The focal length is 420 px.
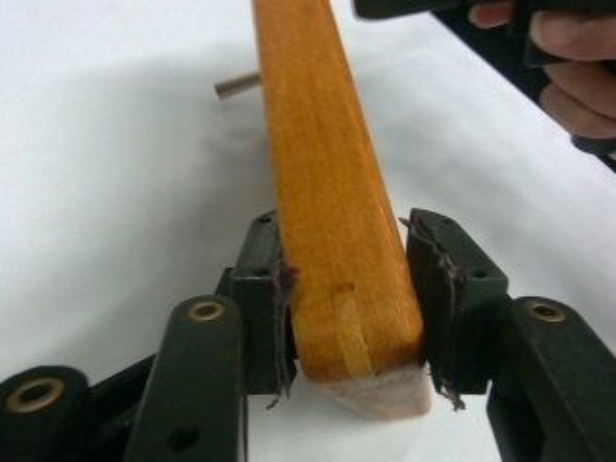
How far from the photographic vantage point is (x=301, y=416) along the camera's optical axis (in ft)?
0.520

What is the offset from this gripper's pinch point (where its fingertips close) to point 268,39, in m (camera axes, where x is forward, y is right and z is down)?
(0.015, -0.023, -0.066)

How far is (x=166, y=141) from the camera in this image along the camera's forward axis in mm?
204

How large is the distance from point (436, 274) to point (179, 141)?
16.0 cm

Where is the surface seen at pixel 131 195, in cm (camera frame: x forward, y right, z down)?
(18.1, -7.6, -1.5)

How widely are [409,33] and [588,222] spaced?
0.213 m

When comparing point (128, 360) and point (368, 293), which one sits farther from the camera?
point (128, 360)

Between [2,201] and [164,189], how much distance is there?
2.37 inches

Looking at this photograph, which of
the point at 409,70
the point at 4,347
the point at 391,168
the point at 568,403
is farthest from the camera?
the point at 409,70

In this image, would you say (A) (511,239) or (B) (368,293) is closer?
(B) (368,293)

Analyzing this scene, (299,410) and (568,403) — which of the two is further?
(299,410)

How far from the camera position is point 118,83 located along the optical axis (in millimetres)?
212

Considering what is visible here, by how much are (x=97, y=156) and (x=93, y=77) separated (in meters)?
0.051

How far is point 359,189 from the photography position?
0.088 meters

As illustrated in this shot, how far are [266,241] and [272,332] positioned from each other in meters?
0.022

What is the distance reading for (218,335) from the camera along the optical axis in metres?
0.065

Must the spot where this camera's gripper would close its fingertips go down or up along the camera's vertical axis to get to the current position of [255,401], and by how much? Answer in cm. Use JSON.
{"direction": "down", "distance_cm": 5.6}

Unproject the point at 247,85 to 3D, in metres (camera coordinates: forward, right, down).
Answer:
(0.222, -0.032, -0.077)

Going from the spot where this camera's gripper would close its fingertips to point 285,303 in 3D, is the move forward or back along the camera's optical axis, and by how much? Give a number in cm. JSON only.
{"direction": "back", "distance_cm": 3.4}

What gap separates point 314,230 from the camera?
86 millimetres

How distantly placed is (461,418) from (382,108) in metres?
0.197

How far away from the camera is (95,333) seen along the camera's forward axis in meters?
0.147

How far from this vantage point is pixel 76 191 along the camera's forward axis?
0.173m

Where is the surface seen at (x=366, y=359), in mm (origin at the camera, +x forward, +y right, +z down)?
(74, 11, 23)

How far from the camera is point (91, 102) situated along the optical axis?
19.9 centimetres

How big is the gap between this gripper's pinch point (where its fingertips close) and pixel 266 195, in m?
0.104

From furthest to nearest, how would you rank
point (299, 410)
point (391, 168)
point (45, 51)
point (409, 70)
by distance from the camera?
point (409, 70) > point (391, 168) > point (45, 51) > point (299, 410)
